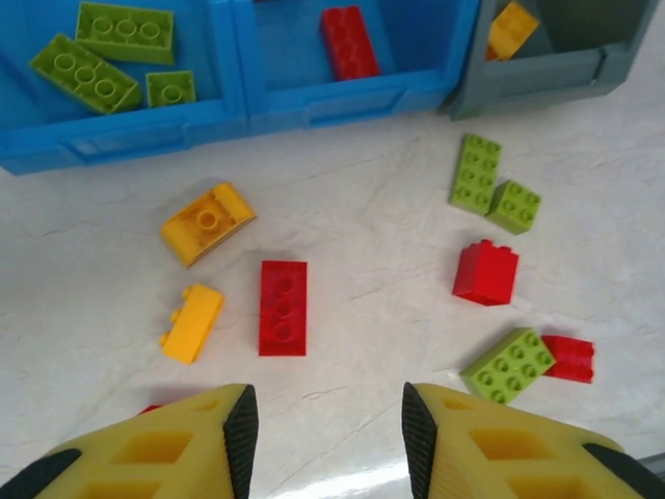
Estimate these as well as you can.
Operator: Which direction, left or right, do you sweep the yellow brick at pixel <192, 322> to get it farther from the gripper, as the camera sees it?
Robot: left
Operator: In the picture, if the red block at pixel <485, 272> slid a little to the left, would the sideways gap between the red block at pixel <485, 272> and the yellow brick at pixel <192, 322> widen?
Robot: no
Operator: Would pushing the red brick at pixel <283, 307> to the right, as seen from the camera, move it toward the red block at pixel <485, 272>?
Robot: yes
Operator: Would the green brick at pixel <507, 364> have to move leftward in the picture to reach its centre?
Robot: yes
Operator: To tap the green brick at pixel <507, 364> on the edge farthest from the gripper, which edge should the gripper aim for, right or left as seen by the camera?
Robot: right
